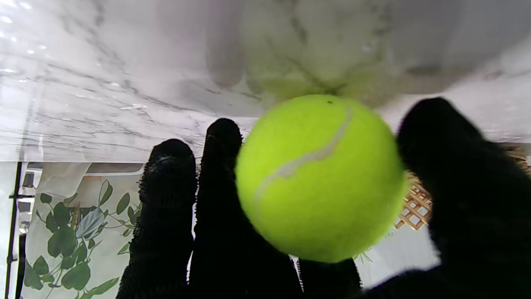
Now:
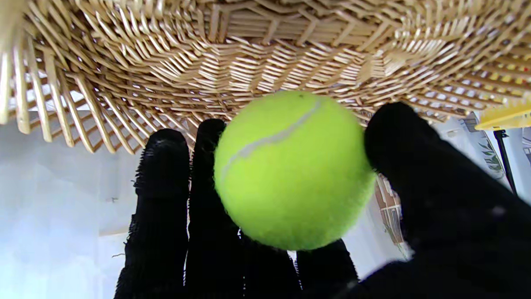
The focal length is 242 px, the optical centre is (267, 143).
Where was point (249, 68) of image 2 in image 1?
hidden
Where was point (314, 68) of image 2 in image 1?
hidden
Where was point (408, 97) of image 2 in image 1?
hidden
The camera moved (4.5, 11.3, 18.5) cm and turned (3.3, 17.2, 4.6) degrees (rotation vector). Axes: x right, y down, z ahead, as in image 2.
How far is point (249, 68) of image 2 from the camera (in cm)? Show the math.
Same point in image 1: hidden, so can't triangulate
Estimated depth ≈ 19.6 cm
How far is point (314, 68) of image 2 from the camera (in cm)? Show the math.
Same point in image 1: hidden, so can't triangulate
Estimated depth ≈ 20.8 cm
